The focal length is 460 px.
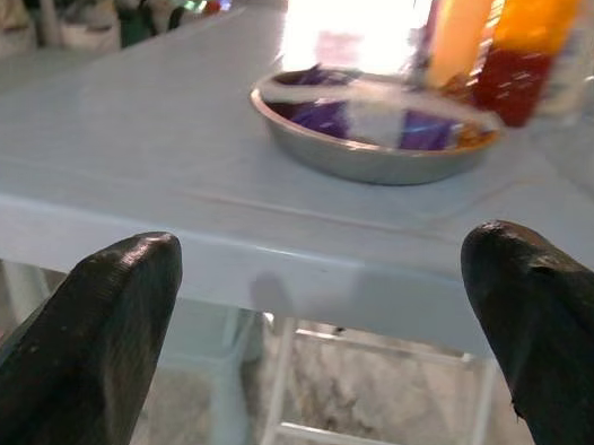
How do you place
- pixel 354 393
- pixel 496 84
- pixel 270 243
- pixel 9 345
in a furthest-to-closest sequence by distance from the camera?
pixel 354 393
pixel 496 84
pixel 270 243
pixel 9 345

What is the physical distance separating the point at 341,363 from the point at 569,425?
3.568 feet

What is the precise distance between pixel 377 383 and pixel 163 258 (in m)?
1.065

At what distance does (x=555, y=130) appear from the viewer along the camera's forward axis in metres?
0.427

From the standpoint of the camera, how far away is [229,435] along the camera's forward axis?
85.9 centimetres

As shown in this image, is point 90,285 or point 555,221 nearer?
point 90,285

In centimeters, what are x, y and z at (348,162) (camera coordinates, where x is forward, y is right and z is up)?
(29.3, 3.3, 3.8)

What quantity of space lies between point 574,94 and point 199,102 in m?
0.354

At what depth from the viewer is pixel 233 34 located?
0.685 m

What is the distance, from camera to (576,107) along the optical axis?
0.444m

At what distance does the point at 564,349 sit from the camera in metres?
0.067

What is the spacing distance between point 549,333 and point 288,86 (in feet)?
1.010

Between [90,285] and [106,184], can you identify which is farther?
[106,184]

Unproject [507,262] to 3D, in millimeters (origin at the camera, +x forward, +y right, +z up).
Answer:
(83, 38, -7)

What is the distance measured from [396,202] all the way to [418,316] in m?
0.078

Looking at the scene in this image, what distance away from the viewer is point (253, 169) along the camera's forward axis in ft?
0.999

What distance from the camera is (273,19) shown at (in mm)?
784

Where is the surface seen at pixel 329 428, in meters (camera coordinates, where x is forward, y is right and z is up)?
(0.966, 0.069, -0.436)

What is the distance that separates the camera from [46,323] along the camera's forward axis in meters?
0.062

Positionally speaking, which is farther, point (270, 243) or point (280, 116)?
point (280, 116)

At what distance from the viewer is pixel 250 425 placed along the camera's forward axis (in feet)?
2.847

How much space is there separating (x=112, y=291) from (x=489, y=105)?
42.7 centimetres

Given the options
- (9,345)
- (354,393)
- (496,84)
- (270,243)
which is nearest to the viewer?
(9,345)
